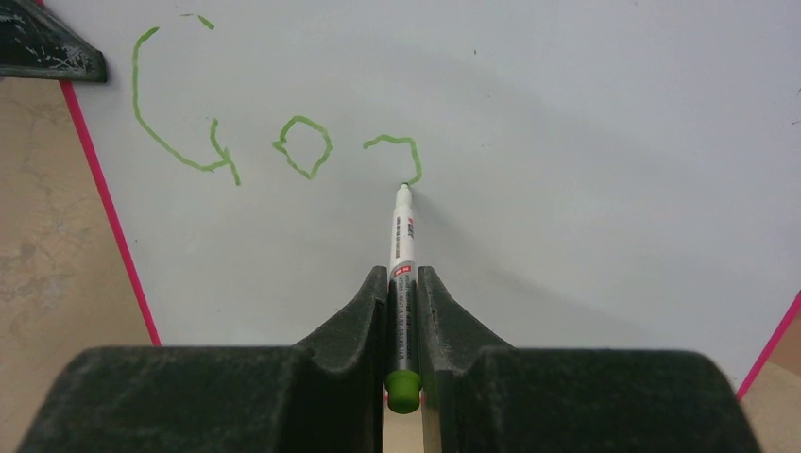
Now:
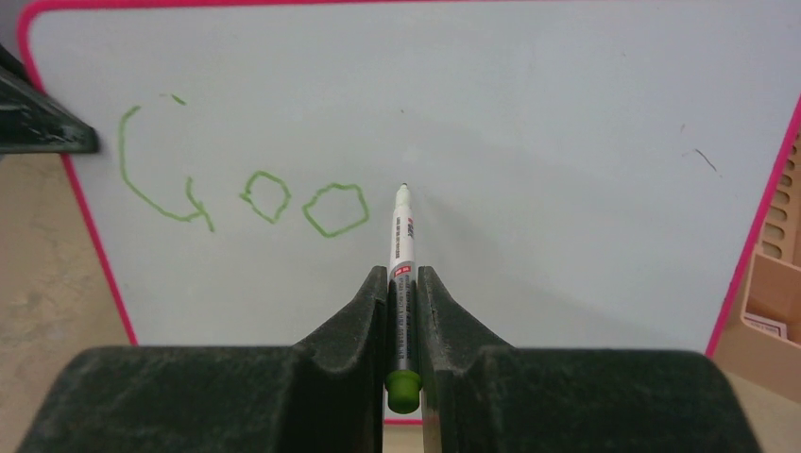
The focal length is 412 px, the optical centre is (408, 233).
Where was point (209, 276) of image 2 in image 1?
[231, 236]
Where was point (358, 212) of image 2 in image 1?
[409, 170]
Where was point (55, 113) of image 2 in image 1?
[55, 29]
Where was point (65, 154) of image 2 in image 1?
[67, 82]
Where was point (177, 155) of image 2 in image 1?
[200, 91]
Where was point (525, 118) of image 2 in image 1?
[618, 69]
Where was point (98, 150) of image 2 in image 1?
[107, 80]
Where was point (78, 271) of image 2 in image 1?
[75, 222]
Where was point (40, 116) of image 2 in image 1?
[34, 31]
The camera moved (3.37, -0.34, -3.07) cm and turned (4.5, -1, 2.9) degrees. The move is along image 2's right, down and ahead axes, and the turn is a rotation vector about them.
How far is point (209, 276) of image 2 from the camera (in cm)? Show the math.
Same point in image 1: (231, 236)
Lens distortion: small
Corrected for the turn = (231, 236) rotated by (-4.5, 1, -2.9) degrees = (240, 277)
Disparity in x = 240 - 209 = 31 px
Pixels from centre = 240 - 408 = -168 px
Depth = (focal length * move right - pixels from centre * move ahead) / disparity = (412 * 3.37 - (-168) * (-3.07)) / 31 = (1388.44 - 515.76) / 31 = 872.68 / 31 = 28.2 cm
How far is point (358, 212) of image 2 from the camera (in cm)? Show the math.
Same point in image 1: (409, 170)
Lens distortion: small
Corrected for the turn = (409, 170) rotated by (-4.5, 1, -2.9) degrees = (414, 203)
Disparity in x = 414 - 358 = 56 px
Pixels from centre = 414 - 408 = 6 px
Depth = (focal length * move right - pixels from centre * move ahead) / disparity = (412 * 3.37 - 6 * (-3.07)) / 56 = (1388.44 - (-18.42)) / 56 = 1406.86 / 56 = 25.1 cm
